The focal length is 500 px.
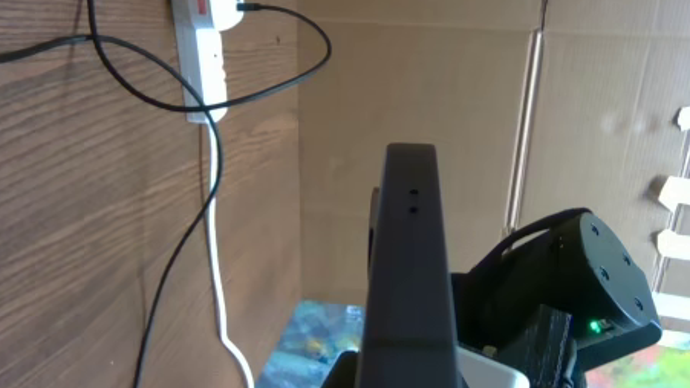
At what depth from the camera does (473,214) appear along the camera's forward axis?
3.222ft

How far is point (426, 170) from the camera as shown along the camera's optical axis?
4.55 inches

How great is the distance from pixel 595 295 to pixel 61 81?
378mm

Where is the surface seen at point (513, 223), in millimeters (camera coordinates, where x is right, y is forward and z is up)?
(337, 973, -60)

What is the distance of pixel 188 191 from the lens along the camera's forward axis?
22.62 inches

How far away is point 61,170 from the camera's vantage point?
1.259 ft

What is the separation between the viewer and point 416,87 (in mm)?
932

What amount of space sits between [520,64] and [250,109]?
0.491 metres

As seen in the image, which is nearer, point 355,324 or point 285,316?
point 285,316

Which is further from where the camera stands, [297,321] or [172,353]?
[297,321]

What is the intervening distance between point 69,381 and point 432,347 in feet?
1.395

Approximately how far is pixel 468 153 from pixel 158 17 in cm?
62.6

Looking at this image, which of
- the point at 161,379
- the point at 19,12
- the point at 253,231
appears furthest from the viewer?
the point at 253,231

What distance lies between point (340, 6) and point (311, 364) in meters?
0.801

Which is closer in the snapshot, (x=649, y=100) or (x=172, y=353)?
(x=172, y=353)

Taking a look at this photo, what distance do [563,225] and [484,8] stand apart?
2.445 ft

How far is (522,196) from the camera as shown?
0.953 meters

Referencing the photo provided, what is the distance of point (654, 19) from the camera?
815 mm

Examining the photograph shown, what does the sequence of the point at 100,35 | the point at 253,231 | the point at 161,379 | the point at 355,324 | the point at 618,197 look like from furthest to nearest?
the point at 355,324
the point at 618,197
the point at 253,231
the point at 161,379
the point at 100,35

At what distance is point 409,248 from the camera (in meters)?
0.091

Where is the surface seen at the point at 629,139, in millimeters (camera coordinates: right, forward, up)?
(526, 883, 100)

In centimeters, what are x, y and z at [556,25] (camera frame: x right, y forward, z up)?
(37.2, 85.1, 29.7)

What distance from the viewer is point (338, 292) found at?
1.092m
